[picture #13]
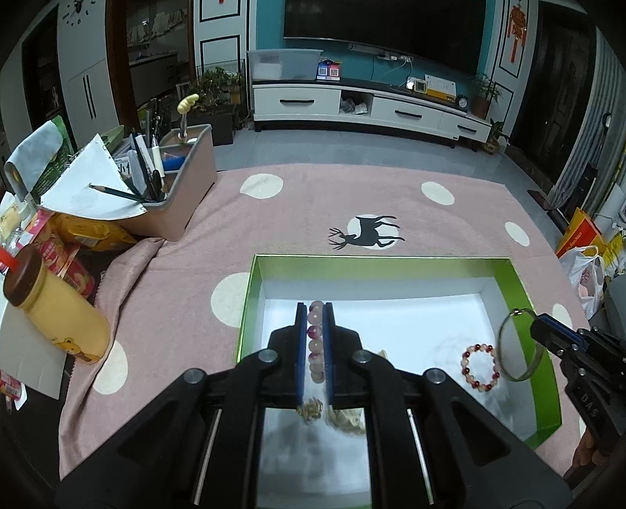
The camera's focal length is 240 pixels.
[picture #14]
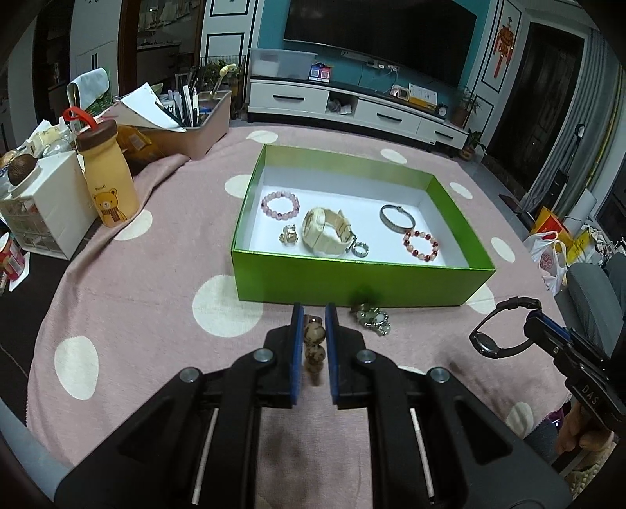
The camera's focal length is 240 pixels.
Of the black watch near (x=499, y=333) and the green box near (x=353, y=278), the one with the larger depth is the black watch.
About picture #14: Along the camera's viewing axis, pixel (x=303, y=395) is 0.17 m out.
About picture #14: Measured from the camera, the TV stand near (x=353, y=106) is 1.69 m away.
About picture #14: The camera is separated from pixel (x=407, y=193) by 0.38 m.
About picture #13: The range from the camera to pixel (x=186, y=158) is 0.31 m.
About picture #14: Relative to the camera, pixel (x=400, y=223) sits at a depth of 0.35 m.
